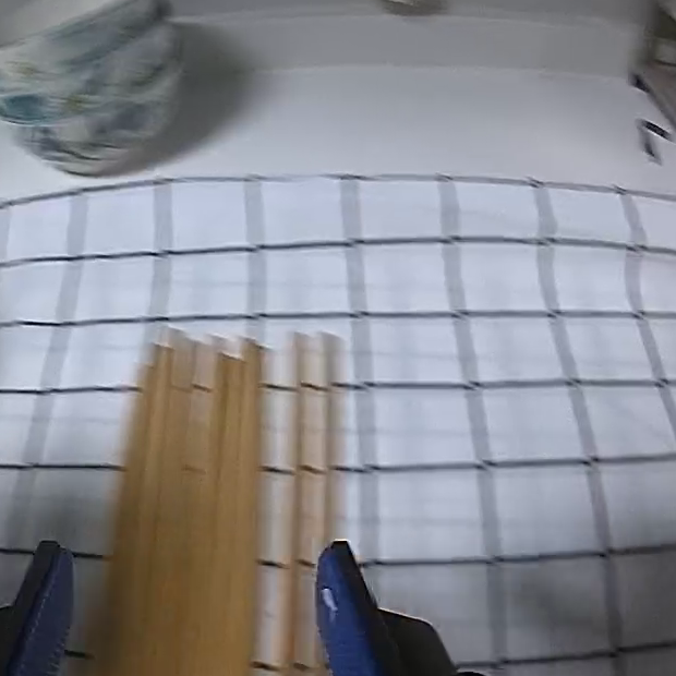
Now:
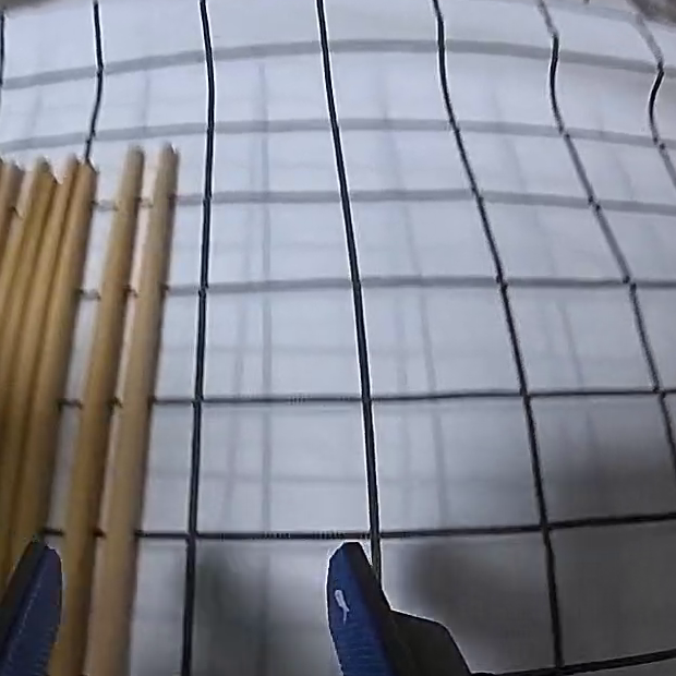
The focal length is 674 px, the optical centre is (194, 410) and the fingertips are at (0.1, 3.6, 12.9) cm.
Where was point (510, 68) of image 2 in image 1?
[598, 258]
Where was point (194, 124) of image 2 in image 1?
[346, 312]
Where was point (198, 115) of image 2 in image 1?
[348, 302]
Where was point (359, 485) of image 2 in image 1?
[485, 627]
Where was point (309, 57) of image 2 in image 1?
[434, 248]
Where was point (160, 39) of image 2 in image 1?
[312, 226]
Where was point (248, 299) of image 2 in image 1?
[399, 478]
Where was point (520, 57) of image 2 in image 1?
[606, 248]
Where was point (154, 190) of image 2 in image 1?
[321, 375]
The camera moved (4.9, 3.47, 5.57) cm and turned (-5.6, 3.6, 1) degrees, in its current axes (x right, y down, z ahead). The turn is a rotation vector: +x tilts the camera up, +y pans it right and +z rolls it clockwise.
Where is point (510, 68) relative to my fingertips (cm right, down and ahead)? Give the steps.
Same point in image 1: (598, 258)
Lens distortion: too large to triangulate
Estimated depth ≈ 22.4 cm
Right of the camera ≈ 12.8 cm
Down from the camera ≈ -13.8 cm
From the fingertips = (right, down, depth) − fingertips = (12.8, -13.8, 22.4) − (0.1, 3.6, 12.9) = (12.7, -17.4, 9.5) cm
Between the fingers? no
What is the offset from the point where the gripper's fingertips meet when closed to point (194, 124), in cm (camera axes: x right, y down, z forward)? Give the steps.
Same point in image 1: (346, 312)
Lens distortion: too large to triangulate
Estimated depth ≈ 24.5 cm
Right of the camera ≈ 0.0 cm
Down from the camera ≈ -11.1 cm
From the fingertips = (right, down, depth) − fingertips = (0.0, -11.1, 24.5) − (0.1, 3.6, 12.9) = (-0.1, -14.7, 11.6) cm
Between the fingers? no
